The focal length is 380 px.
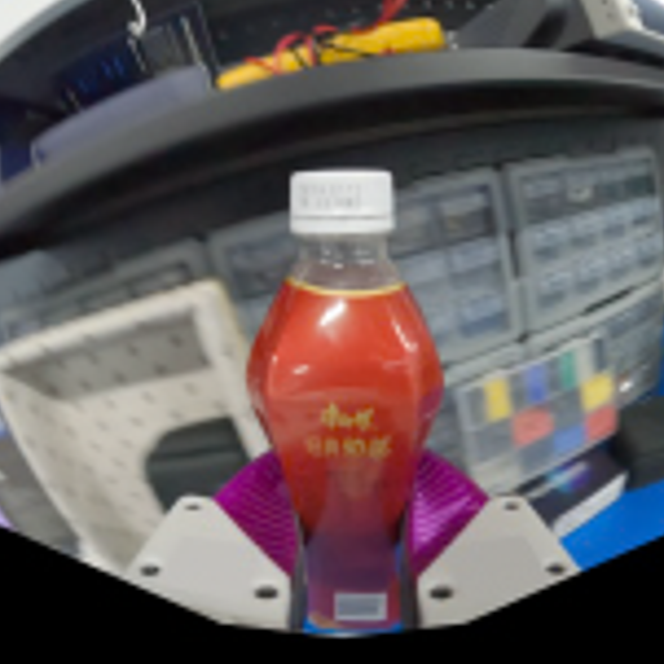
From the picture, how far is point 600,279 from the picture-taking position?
1.260ft

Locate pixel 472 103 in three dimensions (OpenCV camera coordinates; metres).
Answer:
(0.120, -0.193, 0.270)

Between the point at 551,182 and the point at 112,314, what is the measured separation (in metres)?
0.43

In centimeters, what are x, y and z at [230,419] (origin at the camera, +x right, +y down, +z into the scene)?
(-9.1, 8.0, 33.3)

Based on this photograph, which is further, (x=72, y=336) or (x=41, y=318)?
(x=41, y=318)

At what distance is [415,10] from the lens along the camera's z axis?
0.40 metres

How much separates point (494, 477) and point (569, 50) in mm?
421

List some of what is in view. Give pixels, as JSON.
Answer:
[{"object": "white wire basket", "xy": [94, 380]}]

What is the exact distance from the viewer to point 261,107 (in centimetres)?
17.5

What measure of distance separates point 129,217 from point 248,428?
36.6cm

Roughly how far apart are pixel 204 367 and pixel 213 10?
0.43 meters

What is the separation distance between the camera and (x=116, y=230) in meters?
0.46

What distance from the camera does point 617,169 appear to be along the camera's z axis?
0.34m

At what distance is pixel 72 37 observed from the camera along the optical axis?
0.26 m

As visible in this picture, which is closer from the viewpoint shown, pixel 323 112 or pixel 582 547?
pixel 323 112

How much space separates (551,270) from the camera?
0.37 meters

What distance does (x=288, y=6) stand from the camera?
14.63 inches

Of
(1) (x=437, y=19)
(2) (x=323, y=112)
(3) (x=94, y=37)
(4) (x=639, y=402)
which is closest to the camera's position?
(2) (x=323, y=112)
